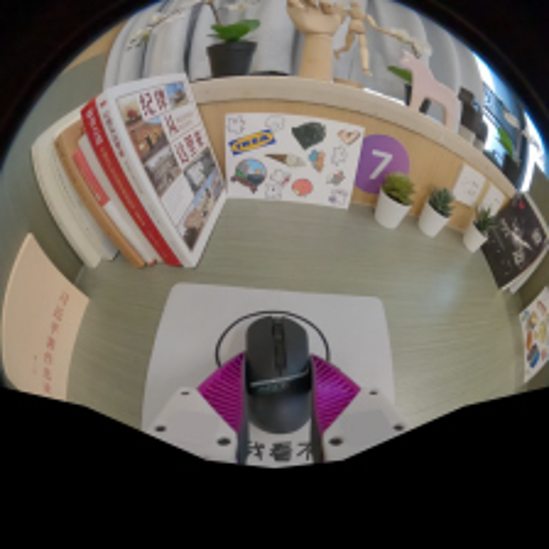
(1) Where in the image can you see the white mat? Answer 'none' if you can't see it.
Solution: (197, 344)
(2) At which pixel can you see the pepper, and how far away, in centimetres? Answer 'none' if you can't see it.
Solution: none
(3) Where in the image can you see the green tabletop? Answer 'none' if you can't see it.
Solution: (148, 283)
